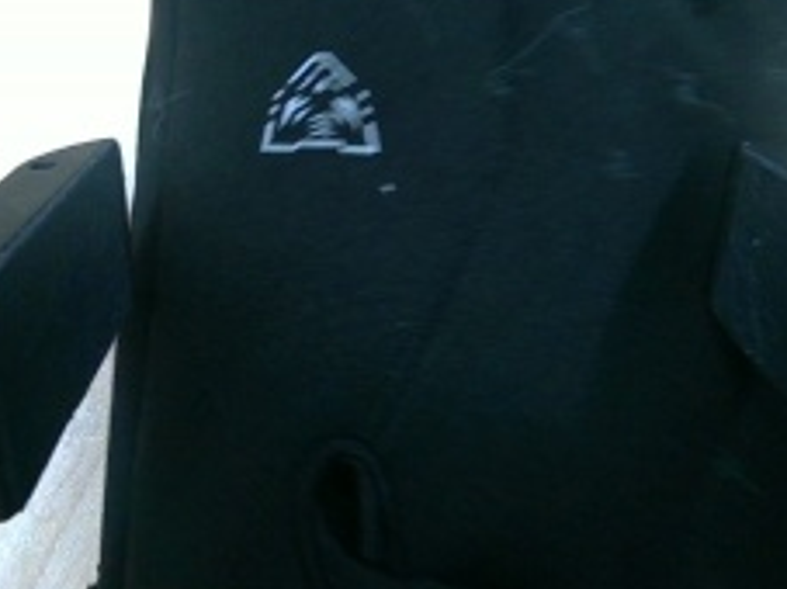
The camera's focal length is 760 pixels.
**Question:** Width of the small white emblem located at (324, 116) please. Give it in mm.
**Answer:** 16 millimetres

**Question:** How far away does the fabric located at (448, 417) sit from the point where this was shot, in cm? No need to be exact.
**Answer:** 11 centimetres

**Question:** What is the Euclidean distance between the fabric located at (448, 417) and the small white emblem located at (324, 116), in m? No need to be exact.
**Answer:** 0.05 metres

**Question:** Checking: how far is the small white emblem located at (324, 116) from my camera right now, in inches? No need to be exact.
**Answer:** 5 inches

